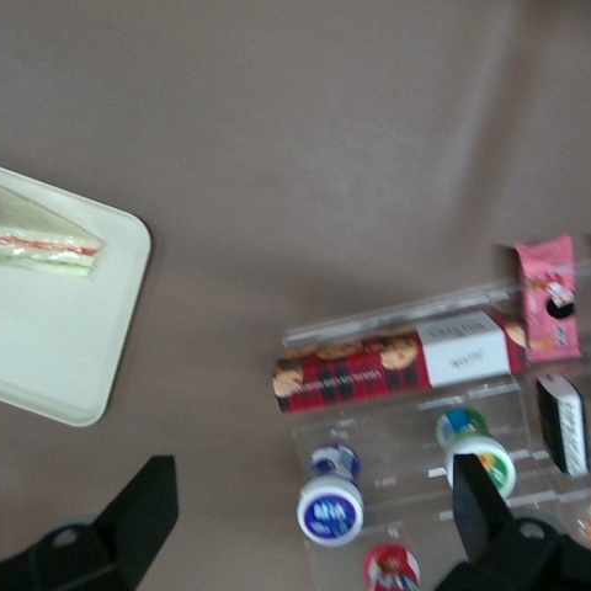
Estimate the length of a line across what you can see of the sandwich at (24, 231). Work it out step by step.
Physical size ≈ 7.9 cm
Opposite edges: (20, 266), (29, 199)
Size in pixels = √((29 - 20)² + (266 - 199)²) = 68 px
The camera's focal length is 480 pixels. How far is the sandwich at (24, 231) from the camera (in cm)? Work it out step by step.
Depth = focal length × physical size / size in pixels = 480 × 7.9 / 68 = 55.8 cm
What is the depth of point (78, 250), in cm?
54.5
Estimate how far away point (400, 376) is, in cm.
44.0
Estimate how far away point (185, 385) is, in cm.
56.6
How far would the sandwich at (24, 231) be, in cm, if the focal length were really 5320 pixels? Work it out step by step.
Depth = focal length × physical size / size in pixels = 5320 × 7.9 / 68 = 618.1 cm
